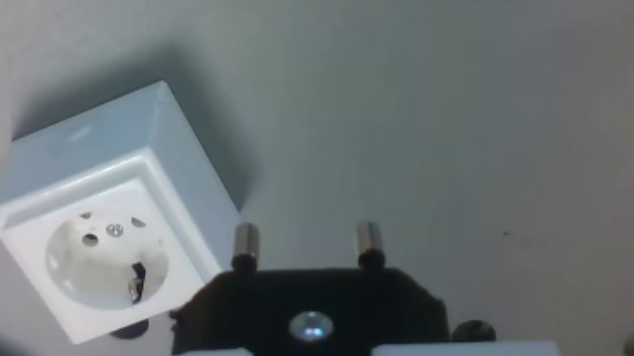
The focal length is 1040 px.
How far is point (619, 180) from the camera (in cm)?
38.5
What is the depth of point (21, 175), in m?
0.351
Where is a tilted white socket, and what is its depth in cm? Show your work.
Pixel: (115, 214)
Opposite edges: (59, 121), (166, 312)
Apparent size = √((166 - 59)² + (312 - 121)²) = 219 px
Real size ≈ 7.6 cm
Depth = focal length × real size / apparent size = 1040 × 7.6 / 219 = 36.1 cm
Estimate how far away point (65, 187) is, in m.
0.334
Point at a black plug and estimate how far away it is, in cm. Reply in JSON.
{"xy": [310, 308], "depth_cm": 11.7}
